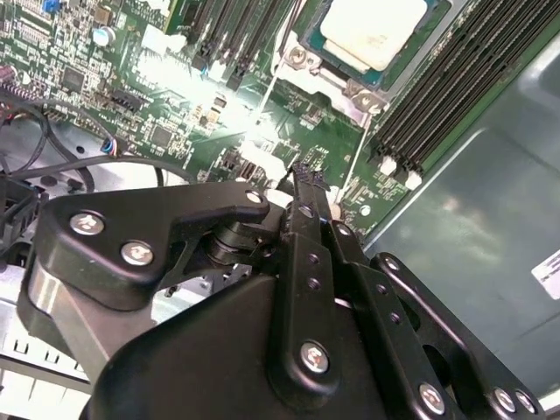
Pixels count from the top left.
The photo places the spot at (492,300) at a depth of 0.152 m.
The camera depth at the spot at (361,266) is 0.101 m.
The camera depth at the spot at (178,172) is 0.224 m.
